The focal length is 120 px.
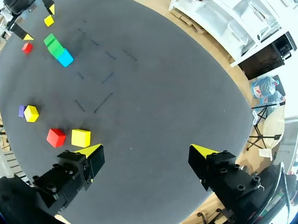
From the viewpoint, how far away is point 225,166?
0.209 ft

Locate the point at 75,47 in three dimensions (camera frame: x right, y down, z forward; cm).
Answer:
(-19.6, -16.6, 23.5)

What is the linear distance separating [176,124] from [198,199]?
0.756 ft

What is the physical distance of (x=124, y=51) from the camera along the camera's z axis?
248 millimetres

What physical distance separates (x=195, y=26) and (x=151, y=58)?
1.318 metres

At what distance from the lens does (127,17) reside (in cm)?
26.0

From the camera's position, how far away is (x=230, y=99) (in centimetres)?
27.2

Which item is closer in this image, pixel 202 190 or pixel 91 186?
pixel 91 186

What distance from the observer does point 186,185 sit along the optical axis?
238 mm

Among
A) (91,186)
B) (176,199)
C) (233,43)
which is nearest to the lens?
(91,186)

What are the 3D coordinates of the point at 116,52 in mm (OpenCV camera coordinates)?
(-76, -137, 246)

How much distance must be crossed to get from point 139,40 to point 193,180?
0.370 m

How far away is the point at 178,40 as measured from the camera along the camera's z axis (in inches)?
10.56

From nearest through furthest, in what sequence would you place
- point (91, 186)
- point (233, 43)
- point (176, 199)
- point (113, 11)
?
point (91, 186) → point (176, 199) → point (113, 11) → point (233, 43)

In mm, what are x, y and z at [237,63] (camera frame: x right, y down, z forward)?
(1064, -559, 1041)

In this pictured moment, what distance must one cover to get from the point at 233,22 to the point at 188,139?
1498mm

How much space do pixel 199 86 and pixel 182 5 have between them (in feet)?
4.771

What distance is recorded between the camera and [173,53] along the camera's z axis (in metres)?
0.262

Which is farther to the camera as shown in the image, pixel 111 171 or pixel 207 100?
pixel 207 100

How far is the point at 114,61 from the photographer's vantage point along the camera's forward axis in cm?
24.3

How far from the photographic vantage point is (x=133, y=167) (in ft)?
0.750

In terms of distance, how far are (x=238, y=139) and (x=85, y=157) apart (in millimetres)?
366

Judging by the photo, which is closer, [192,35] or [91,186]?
[91,186]
